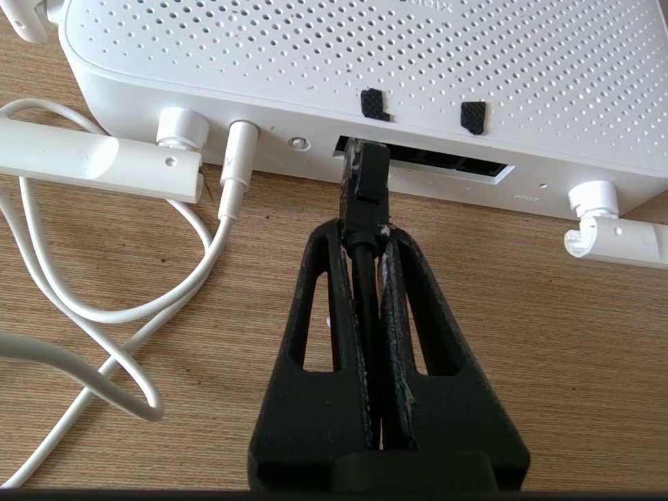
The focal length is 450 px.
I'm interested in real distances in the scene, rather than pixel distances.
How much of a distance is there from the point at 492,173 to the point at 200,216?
90mm

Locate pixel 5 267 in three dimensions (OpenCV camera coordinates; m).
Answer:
(-0.090, 0.005, 0.119)

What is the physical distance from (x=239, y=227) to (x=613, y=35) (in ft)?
0.45

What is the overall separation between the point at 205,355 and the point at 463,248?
0.09m

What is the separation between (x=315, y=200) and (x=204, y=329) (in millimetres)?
53

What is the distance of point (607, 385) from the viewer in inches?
5.61

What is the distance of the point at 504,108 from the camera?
0.427ft

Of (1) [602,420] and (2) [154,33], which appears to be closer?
(2) [154,33]

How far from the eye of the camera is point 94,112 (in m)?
0.12

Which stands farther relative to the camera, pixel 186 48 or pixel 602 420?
pixel 602 420

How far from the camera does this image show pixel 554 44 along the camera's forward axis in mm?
142

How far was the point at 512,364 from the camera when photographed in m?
0.14

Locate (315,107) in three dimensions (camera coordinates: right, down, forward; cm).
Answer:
(-0.5, -3.7, 11.7)

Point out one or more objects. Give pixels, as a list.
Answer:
- ethernet cable [366, 182]

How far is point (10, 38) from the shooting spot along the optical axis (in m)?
0.14

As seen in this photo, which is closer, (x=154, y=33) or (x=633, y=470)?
(x=154, y=33)

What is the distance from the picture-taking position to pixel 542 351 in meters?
0.14

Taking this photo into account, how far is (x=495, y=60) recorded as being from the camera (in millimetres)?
136
